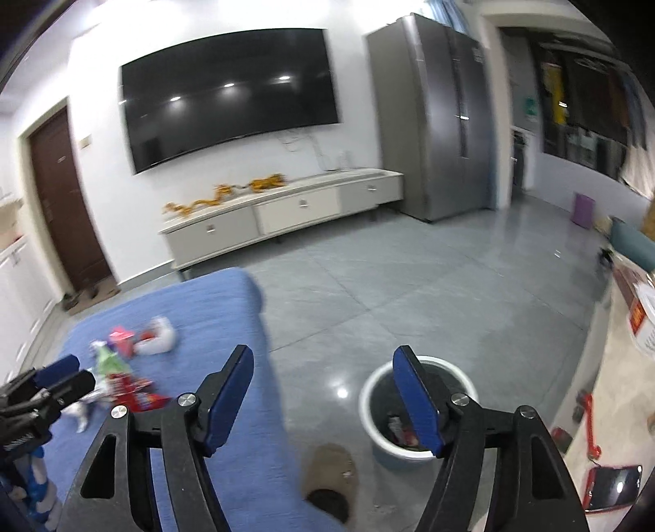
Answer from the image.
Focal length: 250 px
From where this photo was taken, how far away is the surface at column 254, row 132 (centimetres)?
146.8 cm
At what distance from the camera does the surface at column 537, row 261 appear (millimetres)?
1232 mm
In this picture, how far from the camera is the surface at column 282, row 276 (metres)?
1.448 m
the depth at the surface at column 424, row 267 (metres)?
1.336 m
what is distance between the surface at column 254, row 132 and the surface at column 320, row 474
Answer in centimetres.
186.8 cm
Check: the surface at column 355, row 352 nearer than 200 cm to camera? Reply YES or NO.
YES
